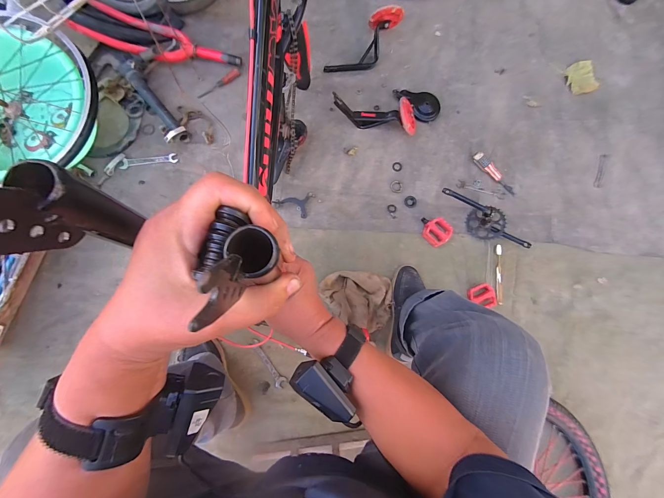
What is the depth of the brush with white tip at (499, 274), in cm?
87.6
